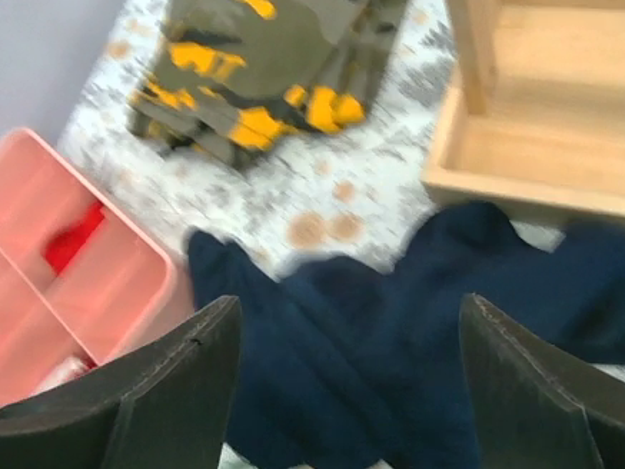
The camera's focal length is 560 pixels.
Question: What depth does the camera see the surface at (163, 116) at? Report lengths in cm.
Answer: Somewhere near 62.7 centimetres.

Question: Need depth of the surface at (462, 9) from the camera. Report lengths in cm.
Answer: It's about 39.5 centimetres away.

Question: When you look at this picture and think about how far things are from the camera, which would you say is nearer, the surface at (176, 268) or the surface at (611, 220)?
Answer: It's the surface at (611, 220).

Question: What depth does the camera see the surface at (256, 70) at? Report lengths in cm.
Answer: The camera is 61.4 centimetres from the surface at (256, 70).

Question: The surface at (605, 82): more than 100 centimetres from the lens or not?
Answer: no

Question: Find the distance between the surface at (339, 243) and the camera. Report lengths in cm.
Answer: The surface at (339, 243) sits about 54.6 centimetres away.

